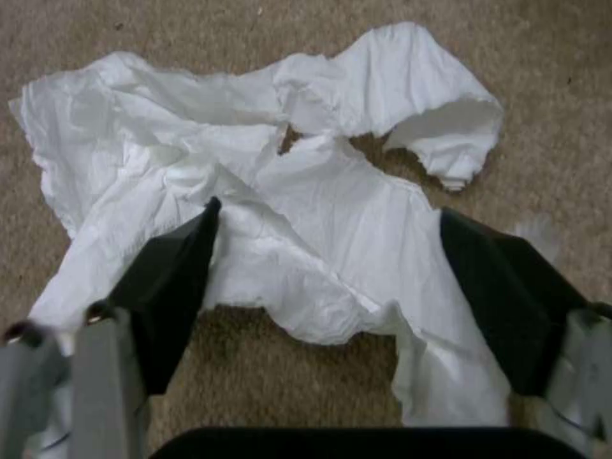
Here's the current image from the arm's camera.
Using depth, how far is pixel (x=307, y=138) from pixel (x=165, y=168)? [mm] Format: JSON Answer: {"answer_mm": 64}
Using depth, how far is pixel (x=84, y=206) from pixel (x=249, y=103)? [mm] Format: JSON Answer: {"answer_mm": 81}
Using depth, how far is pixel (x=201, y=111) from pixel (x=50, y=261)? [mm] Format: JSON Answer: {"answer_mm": 91}
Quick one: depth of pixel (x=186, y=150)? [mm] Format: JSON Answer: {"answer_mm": 140}
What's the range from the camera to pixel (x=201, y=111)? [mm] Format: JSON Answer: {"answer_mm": 148}
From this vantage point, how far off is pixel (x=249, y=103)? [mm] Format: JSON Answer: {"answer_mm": 149}
